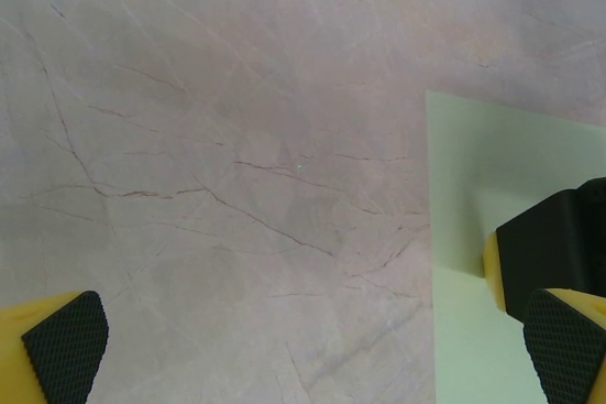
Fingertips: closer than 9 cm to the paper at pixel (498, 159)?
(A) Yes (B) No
B

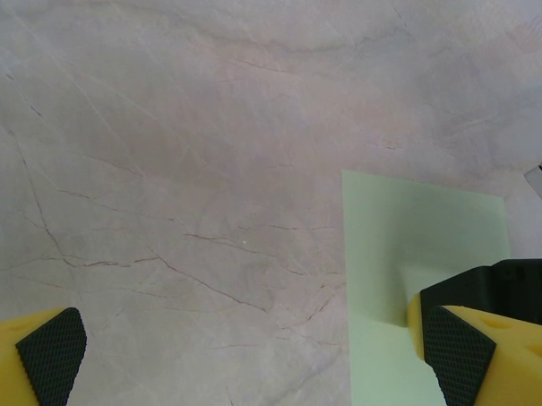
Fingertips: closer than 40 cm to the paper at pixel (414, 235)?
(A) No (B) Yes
B

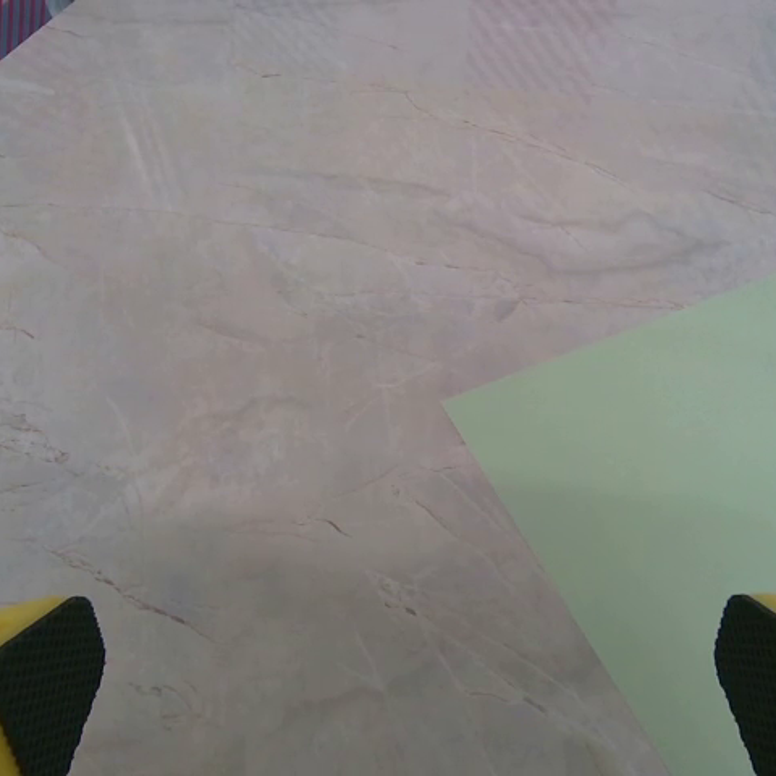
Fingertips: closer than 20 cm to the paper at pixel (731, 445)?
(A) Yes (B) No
A

